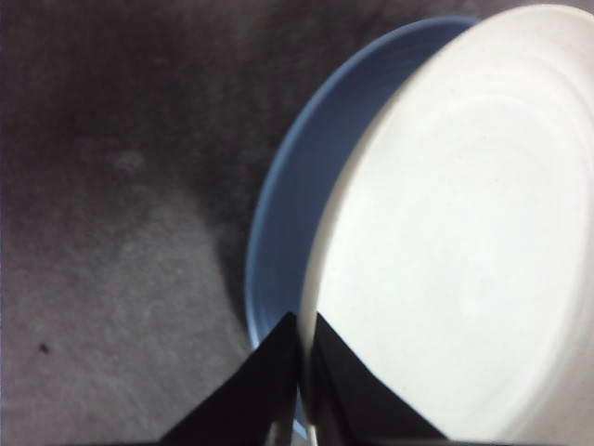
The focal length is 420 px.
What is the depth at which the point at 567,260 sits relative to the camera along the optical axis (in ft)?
0.65

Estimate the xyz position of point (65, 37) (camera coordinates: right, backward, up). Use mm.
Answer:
(-73, -130, 57)

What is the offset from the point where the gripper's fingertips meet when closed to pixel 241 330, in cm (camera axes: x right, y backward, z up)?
(-2.8, -5.9, -1.6)

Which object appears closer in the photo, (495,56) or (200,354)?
(495,56)

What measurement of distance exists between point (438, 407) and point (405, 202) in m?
0.08

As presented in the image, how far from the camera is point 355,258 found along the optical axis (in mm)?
118

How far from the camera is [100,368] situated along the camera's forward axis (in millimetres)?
156

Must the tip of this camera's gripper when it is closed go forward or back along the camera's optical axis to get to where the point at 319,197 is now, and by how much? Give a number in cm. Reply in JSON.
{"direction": "forward", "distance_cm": 4.5}

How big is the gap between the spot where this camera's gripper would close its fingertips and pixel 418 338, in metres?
0.04

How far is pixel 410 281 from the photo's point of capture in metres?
0.13

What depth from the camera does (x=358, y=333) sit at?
12.8cm

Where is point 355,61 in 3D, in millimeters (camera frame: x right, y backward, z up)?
(21, -177, 68)

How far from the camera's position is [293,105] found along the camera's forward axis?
17.0cm

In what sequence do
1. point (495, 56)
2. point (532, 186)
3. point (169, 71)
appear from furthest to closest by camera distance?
point (532, 186)
point (169, 71)
point (495, 56)

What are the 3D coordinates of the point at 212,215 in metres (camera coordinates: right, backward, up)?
(-0.036, -0.164, 0.003)

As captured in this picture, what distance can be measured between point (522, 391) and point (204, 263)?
157mm

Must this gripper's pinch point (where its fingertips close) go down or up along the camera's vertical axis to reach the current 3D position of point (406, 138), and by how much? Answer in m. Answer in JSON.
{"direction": "up", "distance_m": 0.053}

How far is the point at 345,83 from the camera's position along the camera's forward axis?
6.90 inches

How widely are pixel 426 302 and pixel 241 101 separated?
0.10 metres

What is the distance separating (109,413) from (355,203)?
0.414 ft

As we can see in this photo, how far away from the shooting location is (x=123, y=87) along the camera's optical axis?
0.14m

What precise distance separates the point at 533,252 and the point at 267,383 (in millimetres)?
144

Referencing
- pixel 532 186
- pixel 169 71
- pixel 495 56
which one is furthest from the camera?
pixel 532 186

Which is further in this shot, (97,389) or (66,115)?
(97,389)

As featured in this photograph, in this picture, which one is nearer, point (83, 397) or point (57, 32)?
point (57, 32)

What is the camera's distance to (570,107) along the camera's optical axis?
0.561 feet
